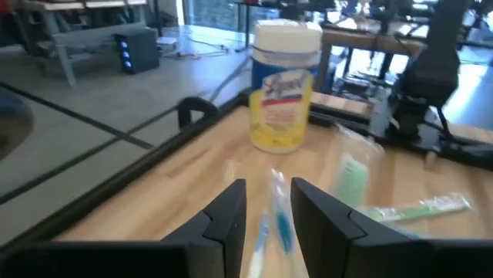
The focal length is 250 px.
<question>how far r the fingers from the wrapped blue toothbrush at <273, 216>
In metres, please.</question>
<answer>Around 0.24 m, I'd say.</answer>
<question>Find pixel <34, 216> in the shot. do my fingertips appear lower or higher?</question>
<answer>In the shot, the fingertips appear higher than pixel <34, 216>.</answer>
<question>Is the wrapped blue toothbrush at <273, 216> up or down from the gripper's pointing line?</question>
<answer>Go down.</answer>
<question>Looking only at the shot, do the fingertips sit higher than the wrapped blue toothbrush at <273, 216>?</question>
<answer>Yes.</answer>
